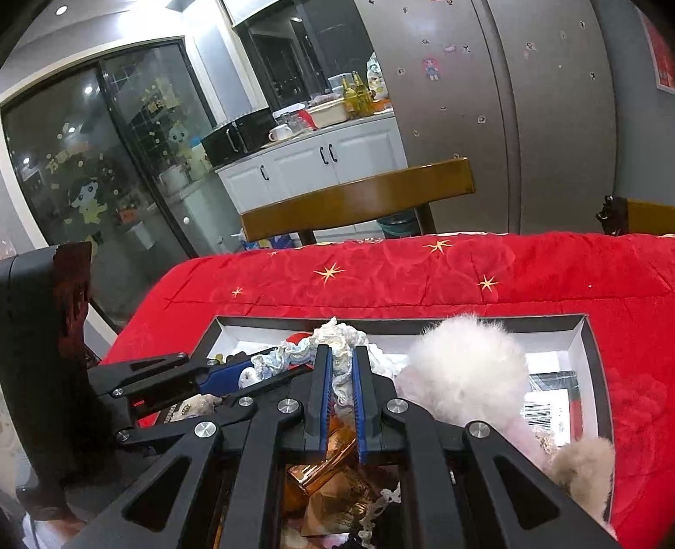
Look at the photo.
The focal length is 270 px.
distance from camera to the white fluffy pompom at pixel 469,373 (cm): 8.5
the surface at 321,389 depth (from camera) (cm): 8.7
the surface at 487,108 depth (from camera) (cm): 68.0
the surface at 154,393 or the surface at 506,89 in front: surface at 154,393
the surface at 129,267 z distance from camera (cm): 127.7
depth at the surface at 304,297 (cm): 28.9
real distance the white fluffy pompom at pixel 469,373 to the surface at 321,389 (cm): 5.4
